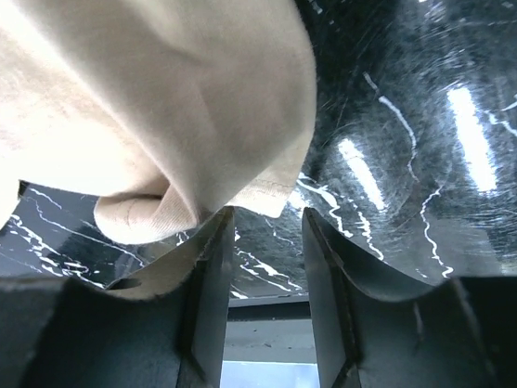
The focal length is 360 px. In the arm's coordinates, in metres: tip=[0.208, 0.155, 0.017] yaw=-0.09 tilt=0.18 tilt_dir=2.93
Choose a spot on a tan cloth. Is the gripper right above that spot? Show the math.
Tan cloth: pixel (143, 74)
Where the gripper would land: (267, 216)
Gap right in the picture ≈ -0.032 m
Gap up in the picture ≈ 0.069 m
Picture right, in the arm's axes = (cos(yaw), sin(yaw)) = (cos(-0.09), sin(-0.09)) = (0.996, -0.090)
Picture up, in the arm's axes = (-sin(yaw), cos(yaw)) = (0.090, 0.996)
Move = gap right × picture right + gap up × picture up = -0.032 × (0.996, -0.090) + 0.069 × (0.090, 0.996) = (-0.026, 0.072) m
Goal = tip + move = (0.208, 0.155) + (-0.026, 0.072) = (0.182, 0.227) m
Length of the move = √((-0.026)² + 0.072²) = 0.077 m
Lined up (within 0.02 m)? 0.077 ≥ 0.02, so no
